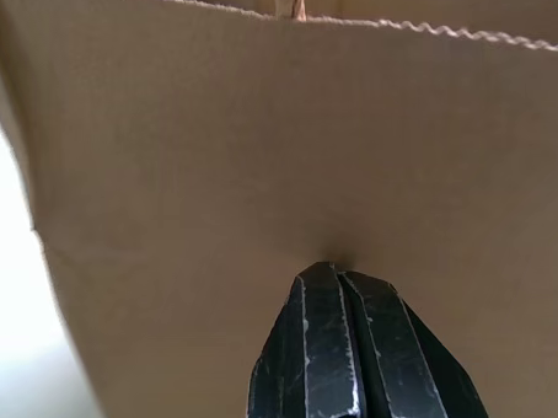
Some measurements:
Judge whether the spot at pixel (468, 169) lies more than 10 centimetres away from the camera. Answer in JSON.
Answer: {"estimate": false}
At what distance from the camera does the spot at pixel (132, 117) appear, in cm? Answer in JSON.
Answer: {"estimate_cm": 9.3}
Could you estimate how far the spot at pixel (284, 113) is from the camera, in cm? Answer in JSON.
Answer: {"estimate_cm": 8.4}
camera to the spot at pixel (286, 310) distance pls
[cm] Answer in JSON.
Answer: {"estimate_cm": 7.9}
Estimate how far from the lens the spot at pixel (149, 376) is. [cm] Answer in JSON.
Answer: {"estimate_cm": 13.2}
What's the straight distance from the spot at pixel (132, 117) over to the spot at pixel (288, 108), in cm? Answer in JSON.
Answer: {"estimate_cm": 3.1}
